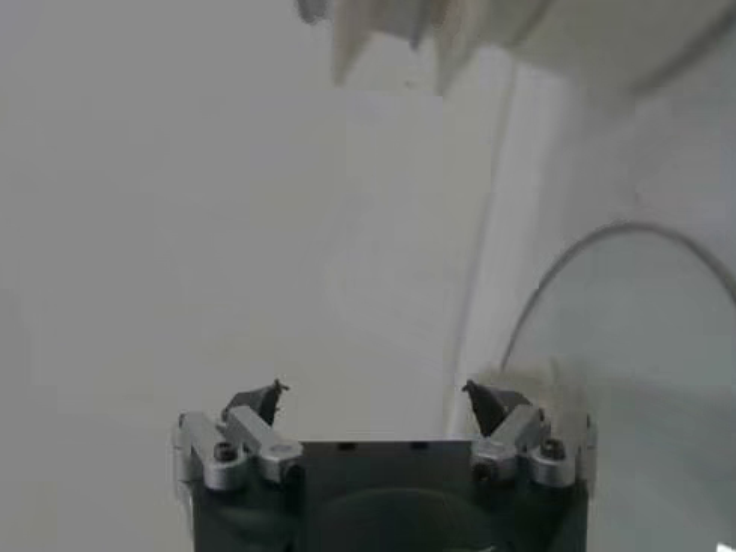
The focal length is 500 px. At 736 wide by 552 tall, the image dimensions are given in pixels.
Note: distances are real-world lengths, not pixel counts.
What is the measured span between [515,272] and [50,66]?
1.883 feet

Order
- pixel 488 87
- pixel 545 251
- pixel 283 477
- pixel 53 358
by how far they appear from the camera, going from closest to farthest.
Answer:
pixel 283 477 → pixel 545 251 → pixel 53 358 → pixel 488 87

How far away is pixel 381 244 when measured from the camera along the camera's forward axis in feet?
2.01

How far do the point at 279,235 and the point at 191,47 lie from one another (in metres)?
0.25

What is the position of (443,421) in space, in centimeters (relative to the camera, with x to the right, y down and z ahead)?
(8.7, 17.0, 58.0)

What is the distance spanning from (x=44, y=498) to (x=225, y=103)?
50.9cm

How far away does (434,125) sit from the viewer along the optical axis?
0.62 m

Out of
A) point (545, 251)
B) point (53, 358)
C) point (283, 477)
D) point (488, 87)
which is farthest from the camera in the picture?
point (488, 87)

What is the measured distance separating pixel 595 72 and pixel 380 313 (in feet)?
1.15

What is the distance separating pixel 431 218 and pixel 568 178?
24.0cm

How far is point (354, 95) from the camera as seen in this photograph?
613 millimetres

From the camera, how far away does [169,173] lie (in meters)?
0.58

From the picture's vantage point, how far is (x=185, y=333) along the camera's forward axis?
0.58 metres

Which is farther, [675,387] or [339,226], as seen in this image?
[339,226]

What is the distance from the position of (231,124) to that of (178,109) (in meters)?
0.07

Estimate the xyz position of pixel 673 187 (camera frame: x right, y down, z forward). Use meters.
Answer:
(0.159, -0.046, 0.263)

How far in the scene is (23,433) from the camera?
549 millimetres

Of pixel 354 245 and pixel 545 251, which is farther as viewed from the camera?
pixel 354 245

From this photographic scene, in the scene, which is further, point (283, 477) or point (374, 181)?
point (374, 181)

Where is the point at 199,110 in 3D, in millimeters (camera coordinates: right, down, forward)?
(-203, -199, 588)

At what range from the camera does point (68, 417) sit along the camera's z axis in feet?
1.83

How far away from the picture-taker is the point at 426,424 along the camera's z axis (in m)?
0.62

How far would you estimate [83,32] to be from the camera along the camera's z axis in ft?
1.87
